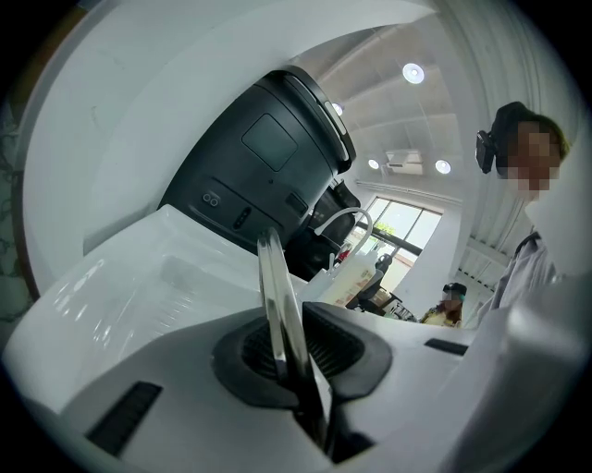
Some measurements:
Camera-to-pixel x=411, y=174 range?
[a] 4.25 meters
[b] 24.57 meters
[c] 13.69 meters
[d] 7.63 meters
a
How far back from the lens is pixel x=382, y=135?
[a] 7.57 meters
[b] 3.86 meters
b
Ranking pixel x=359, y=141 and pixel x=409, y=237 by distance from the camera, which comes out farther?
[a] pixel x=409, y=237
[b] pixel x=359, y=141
b
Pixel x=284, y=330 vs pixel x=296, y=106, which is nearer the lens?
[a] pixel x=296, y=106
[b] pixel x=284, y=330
b
